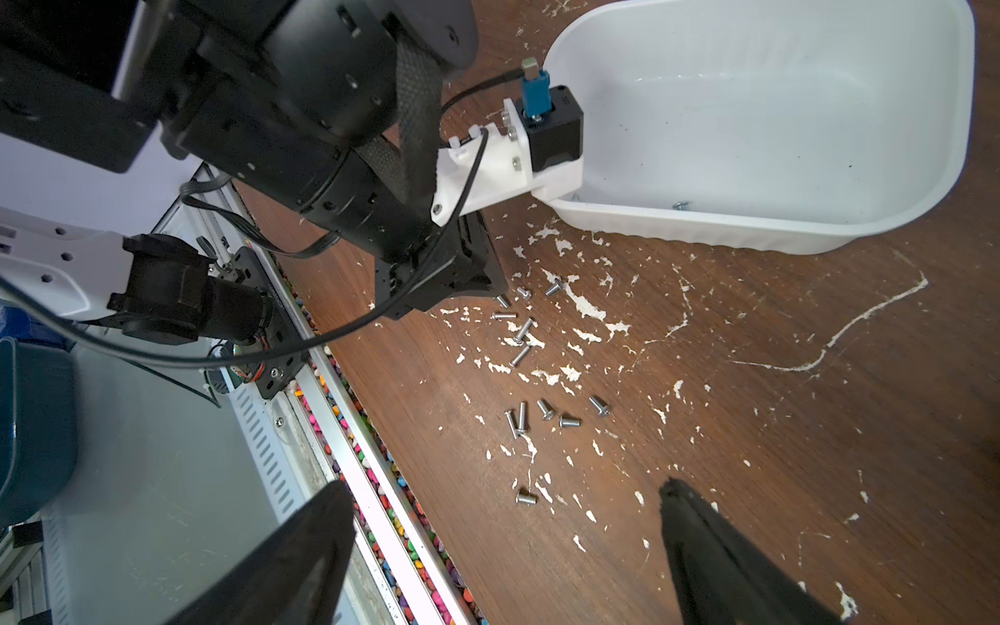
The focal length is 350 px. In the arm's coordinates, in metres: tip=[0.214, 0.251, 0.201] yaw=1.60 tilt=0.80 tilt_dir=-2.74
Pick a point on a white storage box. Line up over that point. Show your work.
White storage box: at (783, 113)
Spot straight below the gripper: (591, 441)
Offset right in the picture ≈ 0.159 m
Offset up in the picture ≈ 0.226 m
Picture right, in the arm's axes = (cos(yaw), sin(yaw)) = (cos(1.60), sin(1.60)) = (-0.029, 1.000)
Picture up, in the arm's axes = (-sin(yaw), cos(yaw)) = (-1.000, -0.029)
Move = offset right × picture right + offset up × picture up = 0.159 × (-0.029, 1.000) + 0.226 × (-1.000, -0.029) = (-0.231, 0.152) m
Goal = tip + move = (0.214, 0.251) + (-0.231, 0.152) = (-0.017, 0.403) m
Length of the move = √((-0.231)² + 0.152²) = 0.277 m
Lined up before moving (within 0.02 m)? 0.277 ≥ 0.02, so no
